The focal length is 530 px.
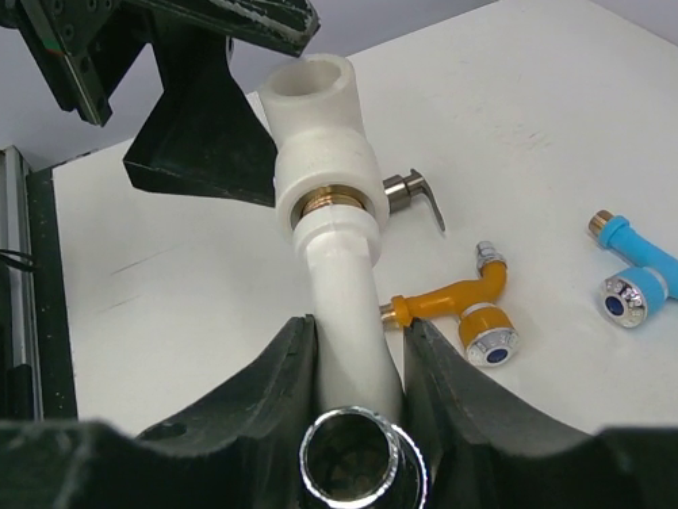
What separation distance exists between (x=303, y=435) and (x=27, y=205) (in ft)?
2.046

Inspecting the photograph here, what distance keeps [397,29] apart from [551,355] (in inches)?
22.58

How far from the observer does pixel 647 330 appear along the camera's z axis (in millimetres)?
368

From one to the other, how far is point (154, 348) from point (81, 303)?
9.8 centimetres

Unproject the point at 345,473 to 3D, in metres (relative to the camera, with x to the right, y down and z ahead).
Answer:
(0.001, 0.041, 0.098)

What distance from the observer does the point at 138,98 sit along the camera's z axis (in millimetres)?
692

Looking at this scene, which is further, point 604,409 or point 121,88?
point 121,88

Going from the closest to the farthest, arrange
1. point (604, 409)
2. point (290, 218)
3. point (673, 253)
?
1. point (290, 218)
2. point (604, 409)
3. point (673, 253)

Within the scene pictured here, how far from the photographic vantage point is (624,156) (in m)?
0.482

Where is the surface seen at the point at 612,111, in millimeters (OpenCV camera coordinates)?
(279, -146, 525)

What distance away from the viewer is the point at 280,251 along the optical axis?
18.95 inches

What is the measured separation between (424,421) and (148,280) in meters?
0.435

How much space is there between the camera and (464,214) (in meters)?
0.470

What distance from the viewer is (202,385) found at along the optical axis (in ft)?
1.335

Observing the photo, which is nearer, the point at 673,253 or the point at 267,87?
the point at 267,87

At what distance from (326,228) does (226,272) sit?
1.105 ft

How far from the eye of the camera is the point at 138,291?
0.481 metres

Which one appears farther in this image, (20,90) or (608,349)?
(20,90)

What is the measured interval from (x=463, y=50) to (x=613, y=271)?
36.1cm

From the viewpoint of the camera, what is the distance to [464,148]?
52.8cm

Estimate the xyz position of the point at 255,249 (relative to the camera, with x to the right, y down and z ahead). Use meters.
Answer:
(-0.076, -0.004, 0.488)

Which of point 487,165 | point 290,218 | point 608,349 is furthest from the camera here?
point 487,165

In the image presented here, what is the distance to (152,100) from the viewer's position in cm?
69.9
